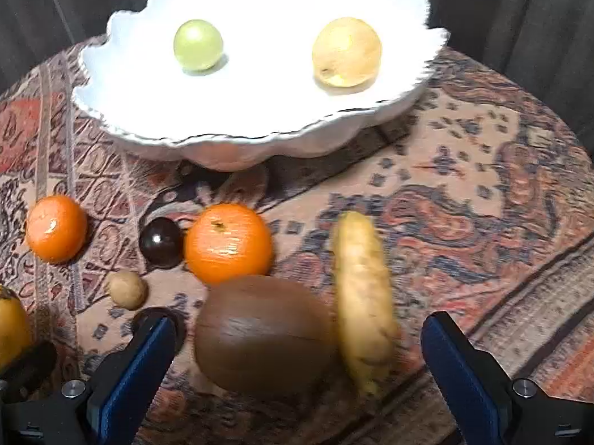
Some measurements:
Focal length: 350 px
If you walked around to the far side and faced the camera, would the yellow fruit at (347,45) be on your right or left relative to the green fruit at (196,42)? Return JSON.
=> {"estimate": "left"}
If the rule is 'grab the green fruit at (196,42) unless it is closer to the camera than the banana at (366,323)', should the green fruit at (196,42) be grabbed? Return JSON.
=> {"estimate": "yes"}
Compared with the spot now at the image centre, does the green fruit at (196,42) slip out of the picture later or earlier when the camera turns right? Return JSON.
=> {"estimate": "earlier"}
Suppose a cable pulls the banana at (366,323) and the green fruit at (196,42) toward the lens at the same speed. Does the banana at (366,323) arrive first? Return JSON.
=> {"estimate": "yes"}
